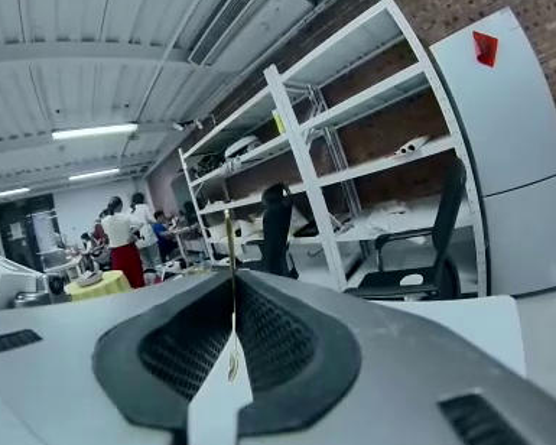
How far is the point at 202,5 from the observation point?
125.9cm

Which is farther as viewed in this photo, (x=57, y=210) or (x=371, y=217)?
(x=57, y=210)

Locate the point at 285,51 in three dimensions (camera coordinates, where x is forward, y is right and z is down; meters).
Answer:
(1.905, 0.155, -1.831)

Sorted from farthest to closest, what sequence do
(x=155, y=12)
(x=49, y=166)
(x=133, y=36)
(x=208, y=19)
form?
(x=49, y=166) → (x=208, y=19) → (x=133, y=36) → (x=155, y=12)

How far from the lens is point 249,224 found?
2542 millimetres

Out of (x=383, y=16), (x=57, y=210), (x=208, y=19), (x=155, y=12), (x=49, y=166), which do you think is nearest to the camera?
(x=383, y=16)

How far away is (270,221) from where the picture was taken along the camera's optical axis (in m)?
1.456

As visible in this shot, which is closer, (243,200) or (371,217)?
(371,217)

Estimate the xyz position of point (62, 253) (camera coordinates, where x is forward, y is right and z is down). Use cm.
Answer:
(257.9, -339.7, 75.3)

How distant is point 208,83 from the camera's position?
2690 mm

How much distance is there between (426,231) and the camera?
1.087m

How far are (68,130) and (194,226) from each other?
8.862ft

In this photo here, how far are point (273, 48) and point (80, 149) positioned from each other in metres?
4.124

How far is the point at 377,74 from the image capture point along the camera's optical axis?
4.942ft

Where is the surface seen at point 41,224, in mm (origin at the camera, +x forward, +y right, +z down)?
(3492, -5614, 480)

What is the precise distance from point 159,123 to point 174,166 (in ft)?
3.854

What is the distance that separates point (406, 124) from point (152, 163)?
5413 mm

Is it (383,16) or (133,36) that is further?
(133,36)

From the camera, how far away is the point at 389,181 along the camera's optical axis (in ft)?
6.015

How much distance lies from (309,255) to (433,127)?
177.6 cm

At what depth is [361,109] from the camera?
5.096ft

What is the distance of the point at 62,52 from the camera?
89.6 cm

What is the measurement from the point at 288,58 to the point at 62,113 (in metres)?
3.149
